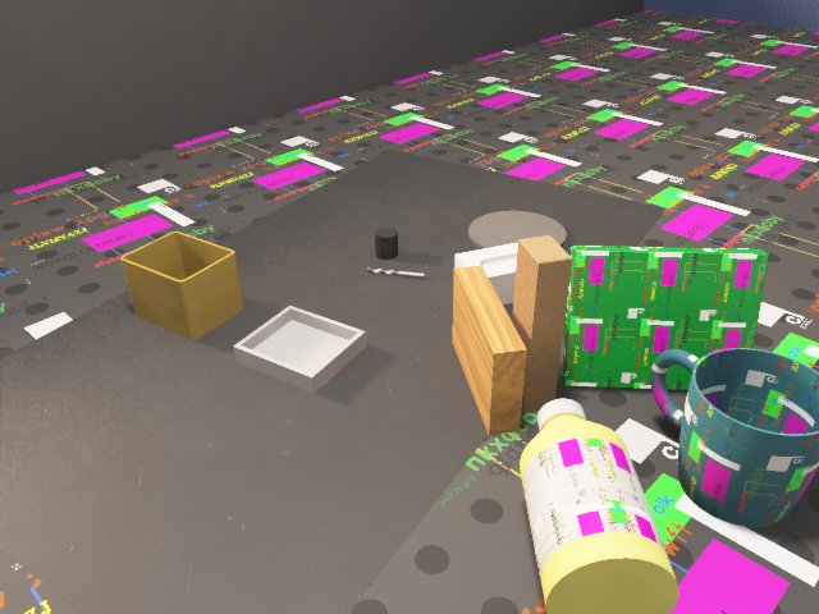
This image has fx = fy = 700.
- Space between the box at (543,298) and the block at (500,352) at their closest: 0.6 cm
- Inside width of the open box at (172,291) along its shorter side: 5.7 cm
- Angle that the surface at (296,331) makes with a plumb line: 90°
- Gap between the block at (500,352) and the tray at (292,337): 7.1 cm
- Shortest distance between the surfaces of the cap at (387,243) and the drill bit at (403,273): 2.5 cm
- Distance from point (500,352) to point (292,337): 20.5 cm
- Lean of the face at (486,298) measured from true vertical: 90°
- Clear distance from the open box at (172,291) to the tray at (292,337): 4.8 cm
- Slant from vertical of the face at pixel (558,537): 41°
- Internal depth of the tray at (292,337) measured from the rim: 1.1 cm
